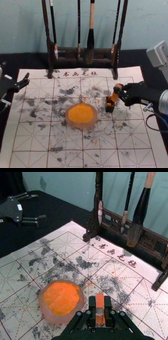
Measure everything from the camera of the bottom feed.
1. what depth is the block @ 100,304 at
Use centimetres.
15.4 centimetres from the camera.
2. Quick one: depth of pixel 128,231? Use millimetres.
About 315 millimetres.
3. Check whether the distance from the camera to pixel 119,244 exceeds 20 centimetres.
Yep.
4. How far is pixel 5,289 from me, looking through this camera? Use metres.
Its depth is about 0.344 metres.
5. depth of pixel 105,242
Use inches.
That's 17.5 inches.
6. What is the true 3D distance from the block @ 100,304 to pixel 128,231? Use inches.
Around 8.4 inches, point to point.
